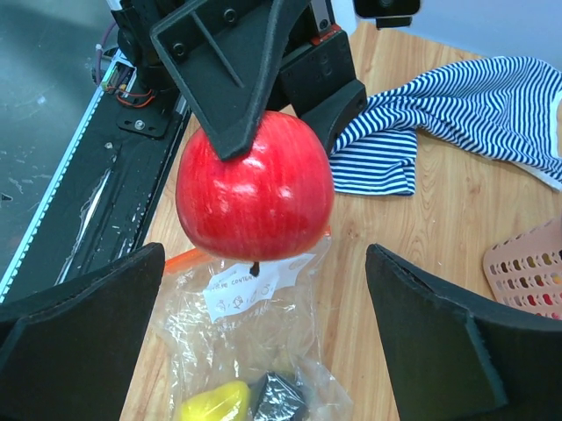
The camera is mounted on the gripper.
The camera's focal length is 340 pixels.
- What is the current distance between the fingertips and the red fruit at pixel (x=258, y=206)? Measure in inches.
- approx 0.9 in
